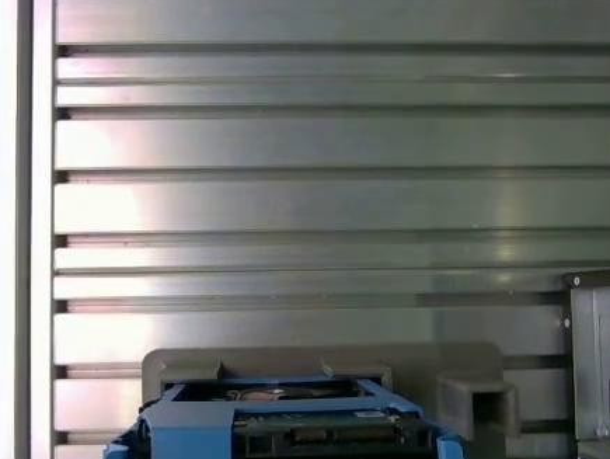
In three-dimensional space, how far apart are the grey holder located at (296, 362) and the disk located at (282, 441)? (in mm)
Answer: About 152 mm.
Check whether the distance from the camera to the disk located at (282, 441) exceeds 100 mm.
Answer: yes
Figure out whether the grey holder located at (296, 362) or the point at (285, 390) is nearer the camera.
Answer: It looks like the point at (285, 390) is nearer.
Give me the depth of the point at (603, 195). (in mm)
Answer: It's 365 mm away.
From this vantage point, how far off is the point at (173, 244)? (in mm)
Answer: I'd estimate 336 mm.
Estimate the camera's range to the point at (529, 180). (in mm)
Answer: Somewhere near 362 mm.
